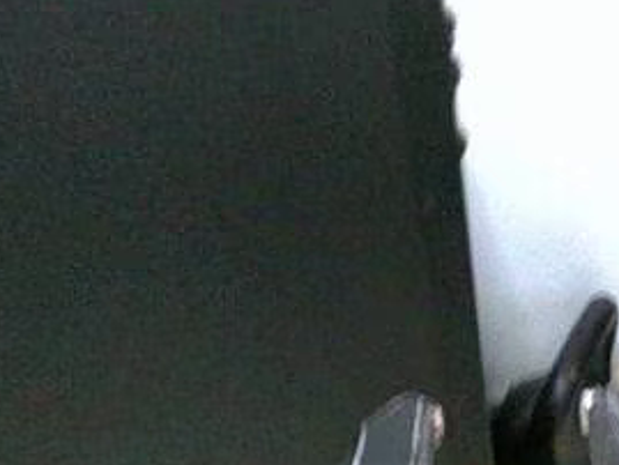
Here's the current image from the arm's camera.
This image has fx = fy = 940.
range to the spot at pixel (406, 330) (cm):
54.4
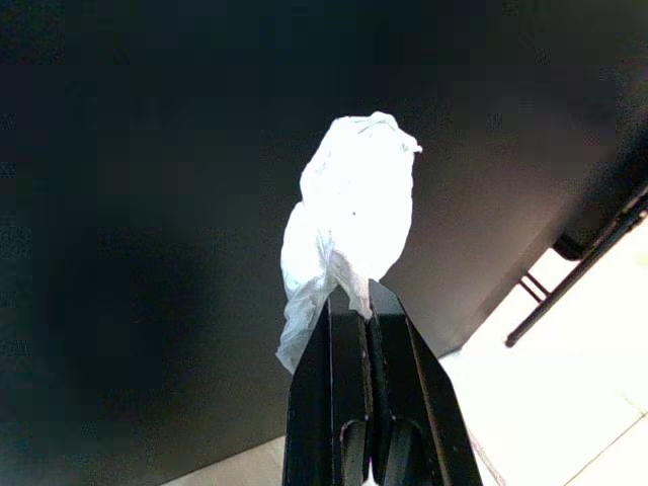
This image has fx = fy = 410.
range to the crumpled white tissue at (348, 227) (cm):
11.1
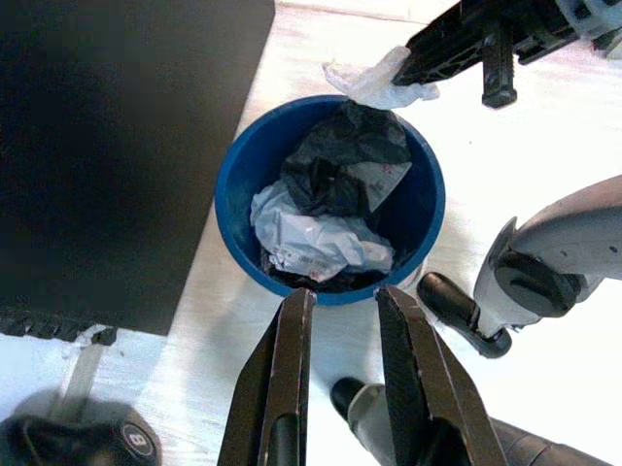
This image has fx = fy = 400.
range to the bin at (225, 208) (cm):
51.9
